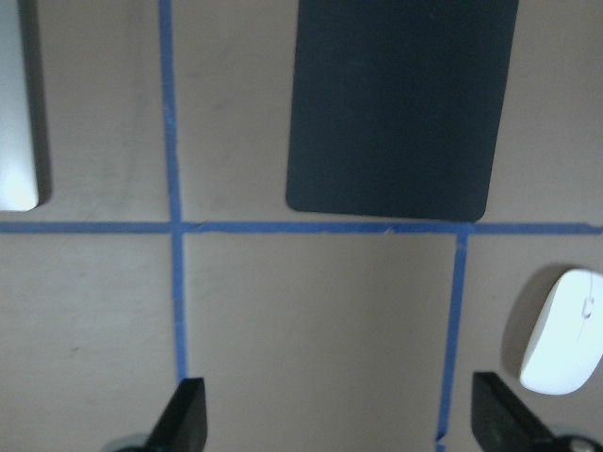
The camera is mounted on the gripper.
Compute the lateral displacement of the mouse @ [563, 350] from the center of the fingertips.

right: 21.3 centimeters

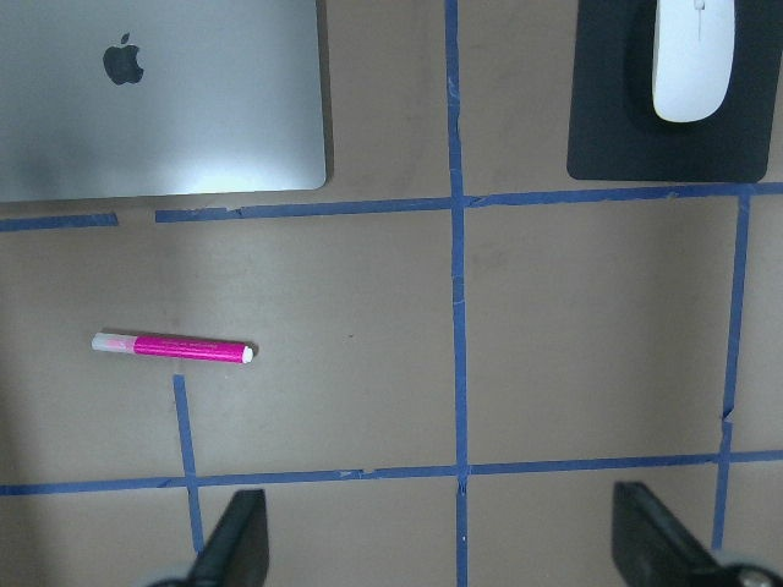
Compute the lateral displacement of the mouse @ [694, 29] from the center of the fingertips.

right: 21.0 centimeters

